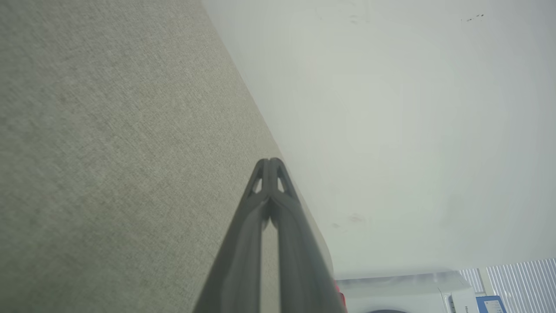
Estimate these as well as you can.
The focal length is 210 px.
Between point (x=106, y=302) and point (x=54, y=24), how far is it?
a. 10.4 centimetres b. 18.4 centimetres c. 32.6 centimetres
b. 18.4 centimetres
Between point (x=386, y=177) and point (x=284, y=26), how far is it?
a. 118.5 centimetres b. 84.1 centimetres c. 59.7 centimetres d. 167.0 centimetres
c. 59.7 centimetres
Between point (x=74, y=168) and point (x=508, y=138), how far is it?
a. 468.1 centimetres b. 213.5 centimetres c. 97.4 centimetres
c. 97.4 centimetres
